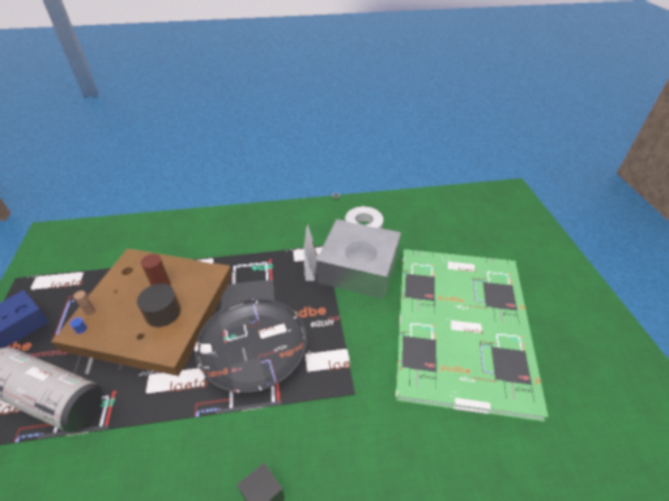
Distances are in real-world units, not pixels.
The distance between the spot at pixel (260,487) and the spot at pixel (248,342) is 186 millimetres.
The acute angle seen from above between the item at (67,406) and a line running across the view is 21 deg.
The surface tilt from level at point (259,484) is 0 deg.
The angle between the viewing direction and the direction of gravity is 46 deg.
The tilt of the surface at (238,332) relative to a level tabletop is 0 deg.
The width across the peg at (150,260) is 26 millimetres.
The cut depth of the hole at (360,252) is 11 millimetres.
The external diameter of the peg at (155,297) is 47 millimetres.
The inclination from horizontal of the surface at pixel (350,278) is 90 deg.
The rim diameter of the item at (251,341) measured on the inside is 134 millimetres.
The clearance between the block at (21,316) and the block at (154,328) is 45 millimetres.
